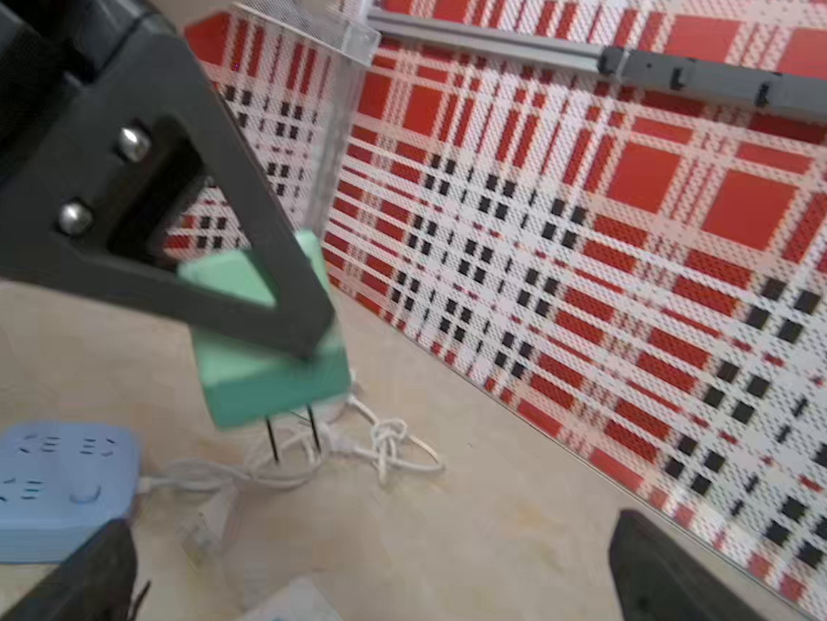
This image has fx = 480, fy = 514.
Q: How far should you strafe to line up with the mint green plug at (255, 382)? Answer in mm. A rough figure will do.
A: left: 29 millimeters
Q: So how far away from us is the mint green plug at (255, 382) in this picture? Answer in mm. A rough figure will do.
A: approx. 128 millimeters
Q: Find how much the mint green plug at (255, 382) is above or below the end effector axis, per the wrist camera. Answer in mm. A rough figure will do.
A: up: 7 millimeters
